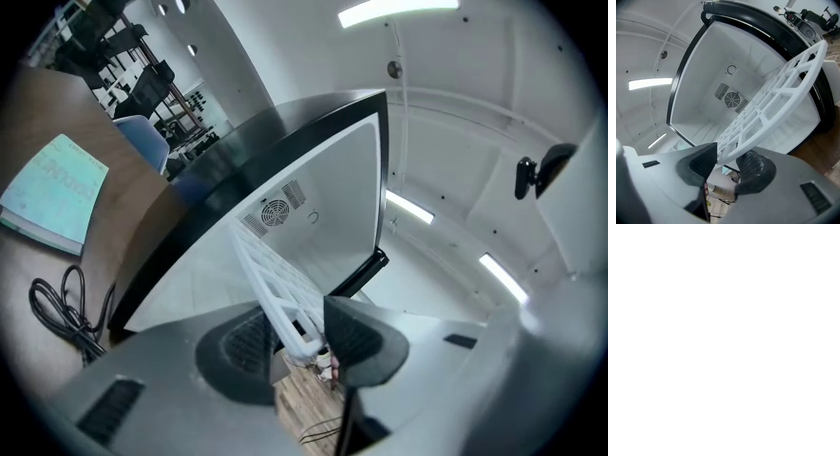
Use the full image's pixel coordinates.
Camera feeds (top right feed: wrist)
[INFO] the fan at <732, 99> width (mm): 80
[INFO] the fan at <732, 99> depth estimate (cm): 35
